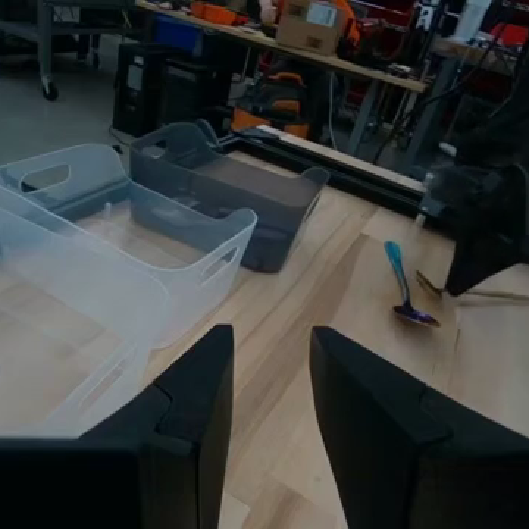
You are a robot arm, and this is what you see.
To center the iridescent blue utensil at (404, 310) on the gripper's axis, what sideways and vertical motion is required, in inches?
Right: 6.1 inches, down: 5.6 inches
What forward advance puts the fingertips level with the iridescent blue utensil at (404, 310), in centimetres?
32.8 centimetres
